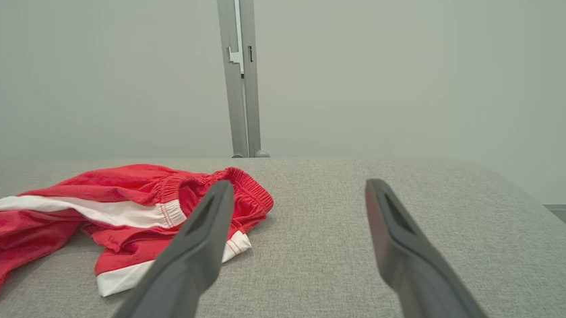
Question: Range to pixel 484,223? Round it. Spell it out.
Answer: Fourteen inches.

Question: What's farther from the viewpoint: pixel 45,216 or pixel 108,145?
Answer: Pixel 108,145.

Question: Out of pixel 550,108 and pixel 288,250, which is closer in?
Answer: Pixel 288,250.

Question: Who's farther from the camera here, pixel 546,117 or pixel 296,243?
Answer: Pixel 546,117.

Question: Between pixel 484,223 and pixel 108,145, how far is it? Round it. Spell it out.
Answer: Thirty-three inches.

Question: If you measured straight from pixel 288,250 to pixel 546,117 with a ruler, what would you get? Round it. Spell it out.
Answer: Thirty-three inches.

